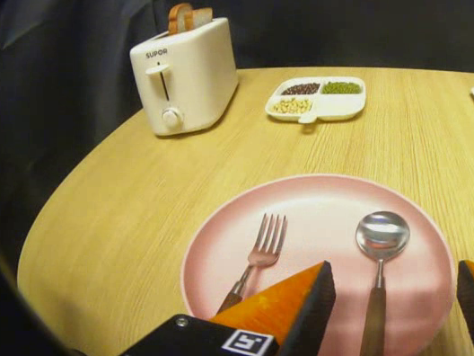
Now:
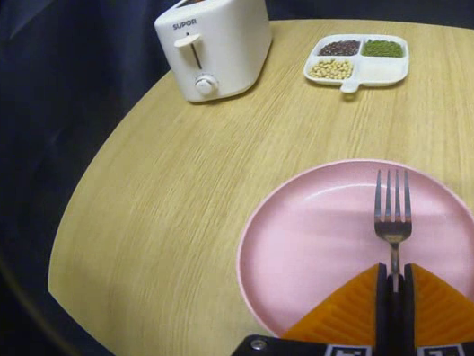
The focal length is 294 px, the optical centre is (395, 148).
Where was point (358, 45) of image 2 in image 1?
[318, 86]
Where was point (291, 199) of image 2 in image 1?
[243, 211]
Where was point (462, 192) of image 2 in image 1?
[421, 204]
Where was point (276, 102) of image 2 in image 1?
[238, 135]
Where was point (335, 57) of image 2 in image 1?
[295, 97]
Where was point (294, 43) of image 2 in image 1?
[258, 87]
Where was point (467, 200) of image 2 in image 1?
[425, 208]
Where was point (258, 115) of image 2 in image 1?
[221, 147]
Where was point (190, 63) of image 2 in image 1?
[159, 93]
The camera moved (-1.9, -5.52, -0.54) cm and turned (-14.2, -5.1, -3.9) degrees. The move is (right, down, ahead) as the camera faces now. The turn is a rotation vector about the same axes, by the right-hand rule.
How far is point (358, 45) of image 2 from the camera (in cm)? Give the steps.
In image 1: (318, 86)
Lens distortion: too large to triangulate
Estimated depth ≈ 47.0 cm
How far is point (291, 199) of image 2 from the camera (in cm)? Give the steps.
In image 1: (243, 211)
Lens distortion: too large to triangulate
Estimated depth ≈ 25.1 cm
